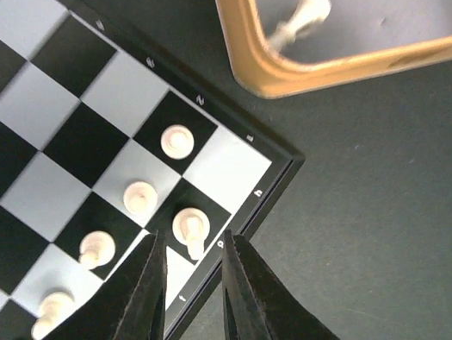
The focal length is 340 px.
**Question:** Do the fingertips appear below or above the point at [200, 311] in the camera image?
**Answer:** In the camera image, the fingertips are above the point at [200, 311].

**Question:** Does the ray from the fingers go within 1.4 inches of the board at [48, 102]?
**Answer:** nope

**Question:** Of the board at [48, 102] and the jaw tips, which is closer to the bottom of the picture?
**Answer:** The jaw tips are nearer the bottom of the picture than the board at [48, 102].

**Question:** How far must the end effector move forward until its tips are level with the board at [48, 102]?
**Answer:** Ignoring sideways offset, the board at [48, 102] is ahead of the fingertips along the gripper's axis by 3.3 inches.

